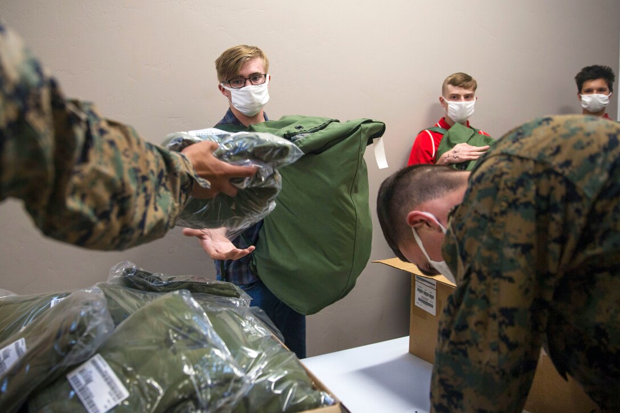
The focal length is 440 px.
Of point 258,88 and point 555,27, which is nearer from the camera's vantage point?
point 258,88

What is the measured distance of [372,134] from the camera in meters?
1.28

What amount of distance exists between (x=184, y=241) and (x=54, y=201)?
1.66 m

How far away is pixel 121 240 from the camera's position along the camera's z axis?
0.55 metres

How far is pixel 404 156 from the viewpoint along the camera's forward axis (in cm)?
266

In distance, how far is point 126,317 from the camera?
782 millimetres

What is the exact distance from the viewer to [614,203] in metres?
0.61

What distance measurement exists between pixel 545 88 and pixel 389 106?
54.9 inches

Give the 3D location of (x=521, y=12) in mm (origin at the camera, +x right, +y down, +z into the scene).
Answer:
(1435, -1317, 2969)

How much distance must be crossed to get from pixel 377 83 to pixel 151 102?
4.11 ft

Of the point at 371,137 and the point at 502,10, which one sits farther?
the point at 502,10

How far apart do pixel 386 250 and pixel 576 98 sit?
200cm

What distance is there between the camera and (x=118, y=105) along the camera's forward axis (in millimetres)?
1902

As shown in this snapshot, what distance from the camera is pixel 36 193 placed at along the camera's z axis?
0.43 meters

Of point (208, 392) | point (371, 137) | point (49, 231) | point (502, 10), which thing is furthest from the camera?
point (502, 10)

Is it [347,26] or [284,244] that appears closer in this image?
[284,244]

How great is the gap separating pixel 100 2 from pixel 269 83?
0.80 metres

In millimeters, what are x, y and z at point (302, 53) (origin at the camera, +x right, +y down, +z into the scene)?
(-37, -793, 2260)

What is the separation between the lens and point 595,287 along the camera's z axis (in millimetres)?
649

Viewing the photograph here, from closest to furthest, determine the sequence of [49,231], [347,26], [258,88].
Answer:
[49,231], [258,88], [347,26]

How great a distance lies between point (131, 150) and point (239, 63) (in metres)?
1.24

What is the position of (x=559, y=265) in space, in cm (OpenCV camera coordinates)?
(37, 9, 65)

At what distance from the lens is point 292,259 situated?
4.34 feet
